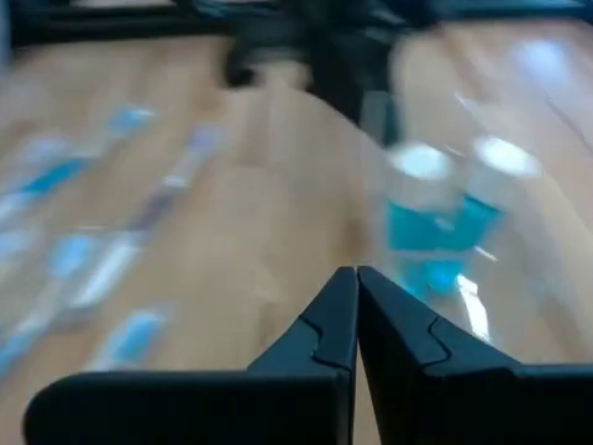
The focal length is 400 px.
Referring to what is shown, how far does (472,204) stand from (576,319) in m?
0.107

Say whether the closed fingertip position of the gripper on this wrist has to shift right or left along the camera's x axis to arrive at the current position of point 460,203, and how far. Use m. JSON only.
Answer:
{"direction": "right", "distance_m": 0.057}

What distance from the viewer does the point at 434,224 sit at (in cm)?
18.6

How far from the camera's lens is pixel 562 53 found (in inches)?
17.07

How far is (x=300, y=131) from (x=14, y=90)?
323 millimetres

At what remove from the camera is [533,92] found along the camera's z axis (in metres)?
0.382

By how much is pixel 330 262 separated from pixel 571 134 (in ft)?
0.823

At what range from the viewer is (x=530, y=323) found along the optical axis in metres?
0.217

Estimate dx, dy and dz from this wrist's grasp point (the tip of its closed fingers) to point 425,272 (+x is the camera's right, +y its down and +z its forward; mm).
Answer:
(59, 12, 127)

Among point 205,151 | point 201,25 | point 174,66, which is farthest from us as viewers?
point 201,25

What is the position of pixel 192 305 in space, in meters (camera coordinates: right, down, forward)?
(-0.061, 0.049, 0.244)

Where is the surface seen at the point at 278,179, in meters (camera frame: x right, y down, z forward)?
(-0.014, -0.033, 0.318)

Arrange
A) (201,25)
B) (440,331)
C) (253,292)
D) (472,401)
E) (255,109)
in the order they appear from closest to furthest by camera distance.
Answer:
(472,401)
(440,331)
(253,292)
(255,109)
(201,25)

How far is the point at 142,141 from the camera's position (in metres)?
0.365

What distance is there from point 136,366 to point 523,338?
0.678 feet

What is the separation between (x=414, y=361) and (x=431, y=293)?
0.186 m

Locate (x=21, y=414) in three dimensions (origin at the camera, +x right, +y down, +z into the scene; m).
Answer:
(-0.134, 0.094, 0.206)

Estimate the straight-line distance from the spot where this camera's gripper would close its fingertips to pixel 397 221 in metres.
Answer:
0.088

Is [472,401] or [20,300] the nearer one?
[472,401]

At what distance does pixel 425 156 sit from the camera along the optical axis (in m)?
0.173

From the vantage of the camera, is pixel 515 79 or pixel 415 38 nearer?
pixel 515 79

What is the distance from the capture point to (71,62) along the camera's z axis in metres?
0.492

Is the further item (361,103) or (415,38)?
(415,38)

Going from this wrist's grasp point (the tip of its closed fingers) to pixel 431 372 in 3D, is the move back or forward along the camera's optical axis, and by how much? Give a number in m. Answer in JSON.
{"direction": "back", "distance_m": 0.052}

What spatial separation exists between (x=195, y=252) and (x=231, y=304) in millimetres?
50

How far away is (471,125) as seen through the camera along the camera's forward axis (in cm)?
35.1

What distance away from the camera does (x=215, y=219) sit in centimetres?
29.2
